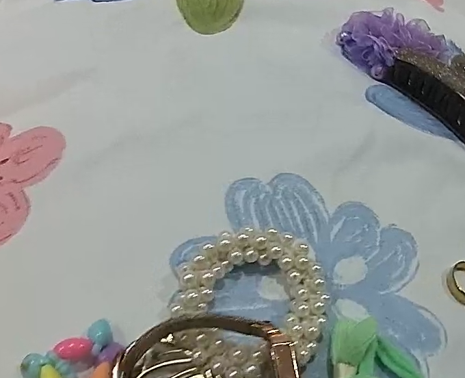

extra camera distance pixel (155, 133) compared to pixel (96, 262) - 0.05 m
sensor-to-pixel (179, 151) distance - 0.20 m
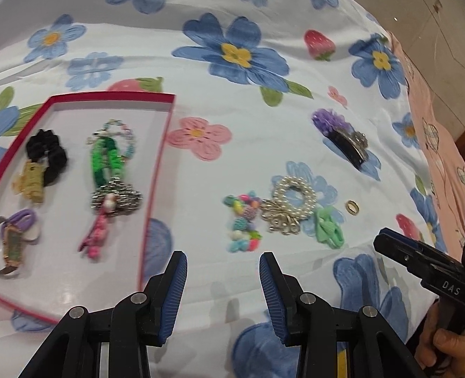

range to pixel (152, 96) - 0.27 m
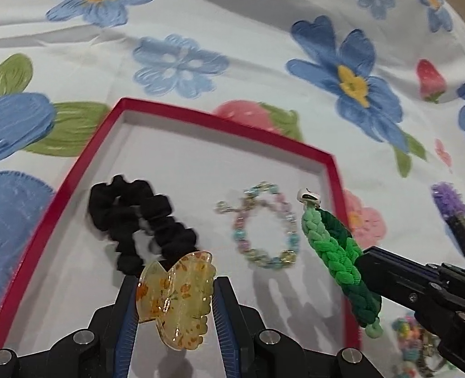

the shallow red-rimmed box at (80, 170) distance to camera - 0.18 m
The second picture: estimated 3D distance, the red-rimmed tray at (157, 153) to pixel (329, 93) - 0.52 m
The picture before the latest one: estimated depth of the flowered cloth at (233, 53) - 0.43 m
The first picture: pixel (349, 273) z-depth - 0.17 m
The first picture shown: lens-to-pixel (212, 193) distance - 0.18 m
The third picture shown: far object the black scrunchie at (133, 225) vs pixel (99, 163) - Pixel (99, 163)
